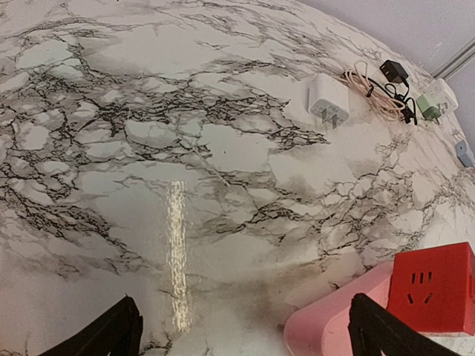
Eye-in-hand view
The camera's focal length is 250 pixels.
How far away from the fingertips is the red cube in cm? Number only. 12.5
Should you shift left or right to be lined up with the black adapter located at 393,70? right
Quick one: is the white charger located at 329,96 leftward of the tool tip? No.
remaining fingertip advance to the black adapter located at 393,70 in cm? Number only. 33.8
Looking at the wrist camera feed, what's the up/down separation between the white charger located at 329,96 and the gripper's pointing line in cm? 7.1 up
Give me the depth of the white charger located at 329,96. Give it in cm. Number only. 22.4
